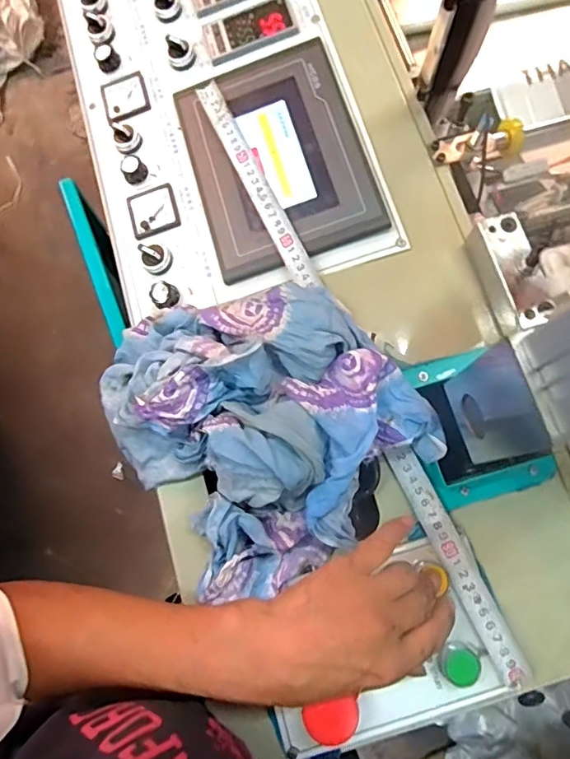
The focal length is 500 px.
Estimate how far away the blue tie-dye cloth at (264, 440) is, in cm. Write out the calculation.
Opposite edges: (175, 307), (316, 568)
Actual size: about 22.9 cm
Size in the image = sqrt((316 - 175)^2 + (568 - 307)^2) = 297 px
Distance from the camera = focal length * actual size / size in the image = 500 * 22.9 / 297 = 38.6 cm
